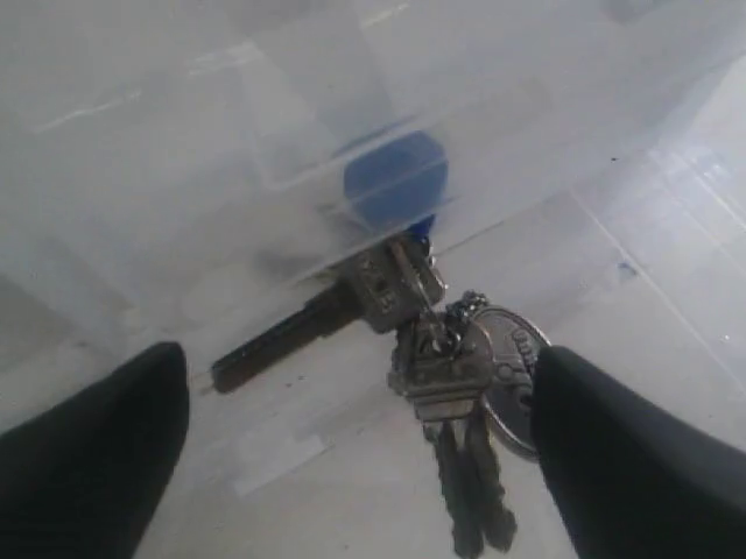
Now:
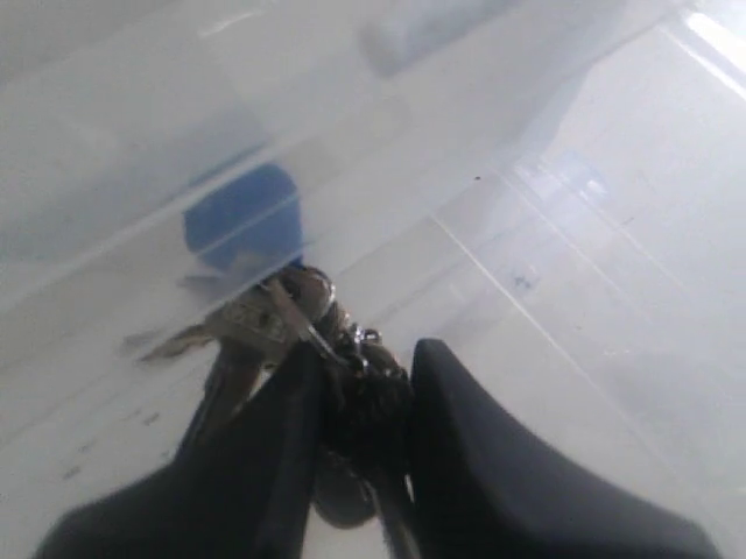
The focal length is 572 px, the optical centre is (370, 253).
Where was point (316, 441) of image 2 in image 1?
on the gripper
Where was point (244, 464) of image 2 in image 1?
on the gripper
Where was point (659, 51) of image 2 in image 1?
out of view
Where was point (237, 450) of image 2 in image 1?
on the gripper
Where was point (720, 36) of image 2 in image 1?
out of view
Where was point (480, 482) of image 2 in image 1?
on the gripper
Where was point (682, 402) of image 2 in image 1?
out of view
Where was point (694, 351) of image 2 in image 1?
out of view
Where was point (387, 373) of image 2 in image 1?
on the gripper
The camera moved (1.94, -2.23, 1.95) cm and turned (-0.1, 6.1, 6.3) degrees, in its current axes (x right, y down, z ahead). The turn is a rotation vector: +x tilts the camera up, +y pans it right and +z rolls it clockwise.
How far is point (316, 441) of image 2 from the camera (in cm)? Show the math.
In image 1: it moves with the camera, so can't triangulate
Estimated depth: about 7.6 cm
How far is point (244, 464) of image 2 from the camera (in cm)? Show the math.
In image 1: it moves with the camera, so can't triangulate
Estimated depth: about 7.0 cm
